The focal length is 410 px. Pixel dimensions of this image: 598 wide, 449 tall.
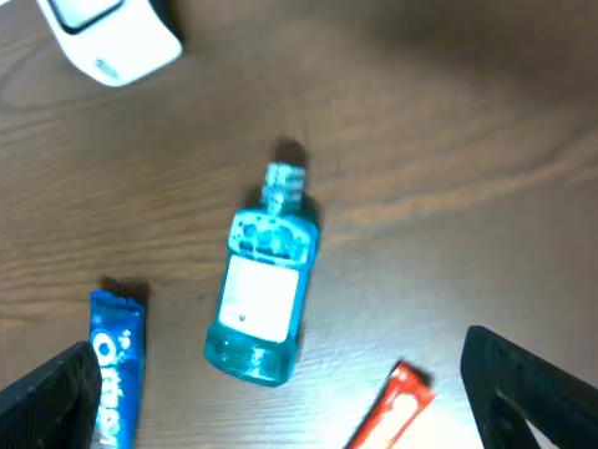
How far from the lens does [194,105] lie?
14.52 inches

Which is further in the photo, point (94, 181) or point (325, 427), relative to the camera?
point (94, 181)

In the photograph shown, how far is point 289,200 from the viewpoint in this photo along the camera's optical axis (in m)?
0.319

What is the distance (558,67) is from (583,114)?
38mm

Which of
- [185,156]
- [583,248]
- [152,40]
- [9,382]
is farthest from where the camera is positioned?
[9,382]

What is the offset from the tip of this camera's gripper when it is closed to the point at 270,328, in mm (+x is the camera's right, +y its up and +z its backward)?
(-15, -46, -217)

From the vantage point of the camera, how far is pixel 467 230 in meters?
0.314

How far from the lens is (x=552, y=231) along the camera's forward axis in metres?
0.301

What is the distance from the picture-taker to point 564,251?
0.300 m

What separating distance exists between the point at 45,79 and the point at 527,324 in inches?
19.86

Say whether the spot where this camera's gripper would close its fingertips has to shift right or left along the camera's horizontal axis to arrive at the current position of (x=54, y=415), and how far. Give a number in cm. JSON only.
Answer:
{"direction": "left", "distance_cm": 3.5}

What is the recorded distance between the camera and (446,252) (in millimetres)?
318

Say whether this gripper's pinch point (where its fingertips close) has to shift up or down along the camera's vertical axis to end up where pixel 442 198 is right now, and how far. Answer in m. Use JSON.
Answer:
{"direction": "up", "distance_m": 0.054}

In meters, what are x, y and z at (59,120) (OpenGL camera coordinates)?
(-0.252, 0.110, -0.406)

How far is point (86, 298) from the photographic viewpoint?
1.307 ft

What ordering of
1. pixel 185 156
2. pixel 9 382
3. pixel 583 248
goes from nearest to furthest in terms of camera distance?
pixel 583 248
pixel 185 156
pixel 9 382

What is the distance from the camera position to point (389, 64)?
0.328 meters

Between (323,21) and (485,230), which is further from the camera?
(323,21)

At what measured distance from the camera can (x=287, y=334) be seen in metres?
0.312

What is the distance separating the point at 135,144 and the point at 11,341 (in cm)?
26.2

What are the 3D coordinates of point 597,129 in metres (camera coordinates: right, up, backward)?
(0.208, 0.067, -0.295)

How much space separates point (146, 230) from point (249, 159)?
0.407ft

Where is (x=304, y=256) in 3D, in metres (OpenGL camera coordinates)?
(0.004, -0.024, -0.311)

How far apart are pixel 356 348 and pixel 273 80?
0.779 feet

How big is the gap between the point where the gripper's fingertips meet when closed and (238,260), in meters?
0.229

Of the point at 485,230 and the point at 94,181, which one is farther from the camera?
the point at 94,181

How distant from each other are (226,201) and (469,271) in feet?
0.681
